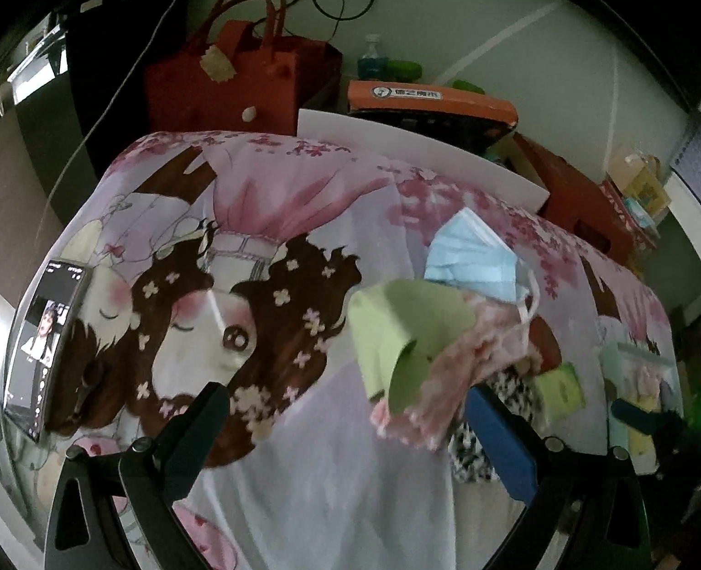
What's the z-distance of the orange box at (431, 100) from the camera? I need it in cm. Somewhere near 29.8 centimetres.
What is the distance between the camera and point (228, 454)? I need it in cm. Looks like 13.3 centimetres.
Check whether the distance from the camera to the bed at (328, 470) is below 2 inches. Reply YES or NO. NO
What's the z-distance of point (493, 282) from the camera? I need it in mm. Looks like 174 millimetres.
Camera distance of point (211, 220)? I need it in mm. About 227 millimetres from the camera.
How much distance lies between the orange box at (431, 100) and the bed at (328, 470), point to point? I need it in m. Approximately 0.403 metres.
